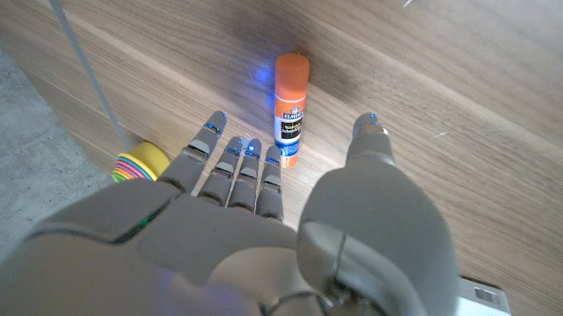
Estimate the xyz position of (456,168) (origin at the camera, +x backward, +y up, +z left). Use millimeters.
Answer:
(-166, -4, -152)

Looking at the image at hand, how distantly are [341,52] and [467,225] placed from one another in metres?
0.21

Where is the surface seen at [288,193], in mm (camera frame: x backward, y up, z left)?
(-291, -43, -17)

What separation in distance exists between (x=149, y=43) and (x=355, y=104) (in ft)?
0.74

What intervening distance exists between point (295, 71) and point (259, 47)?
4.6 cm

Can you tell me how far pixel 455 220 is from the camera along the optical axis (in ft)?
0.66

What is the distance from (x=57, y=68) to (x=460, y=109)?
1.802 feet

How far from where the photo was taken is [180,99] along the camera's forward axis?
9.92 inches

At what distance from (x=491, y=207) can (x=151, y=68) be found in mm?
379

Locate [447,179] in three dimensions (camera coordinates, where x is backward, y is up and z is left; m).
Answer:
(-0.175, -0.014, -0.153)

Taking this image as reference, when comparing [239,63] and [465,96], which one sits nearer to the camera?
[465,96]

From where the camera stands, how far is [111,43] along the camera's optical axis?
0.777 ft

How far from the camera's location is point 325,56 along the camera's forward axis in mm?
151

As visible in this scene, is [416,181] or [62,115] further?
[62,115]

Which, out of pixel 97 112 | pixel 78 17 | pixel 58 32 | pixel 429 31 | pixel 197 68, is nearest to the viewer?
pixel 429 31

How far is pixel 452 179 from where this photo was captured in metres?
0.17

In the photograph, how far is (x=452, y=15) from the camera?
0.363 feet

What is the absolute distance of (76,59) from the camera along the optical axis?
28.9 centimetres

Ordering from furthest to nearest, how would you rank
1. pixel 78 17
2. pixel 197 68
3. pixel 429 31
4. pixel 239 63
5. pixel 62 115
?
pixel 62 115 → pixel 78 17 → pixel 197 68 → pixel 239 63 → pixel 429 31

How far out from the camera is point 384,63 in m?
0.14

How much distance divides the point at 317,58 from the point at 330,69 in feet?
0.04

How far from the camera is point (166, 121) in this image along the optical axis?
0.980ft

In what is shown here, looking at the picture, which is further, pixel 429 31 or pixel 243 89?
pixel 243 89
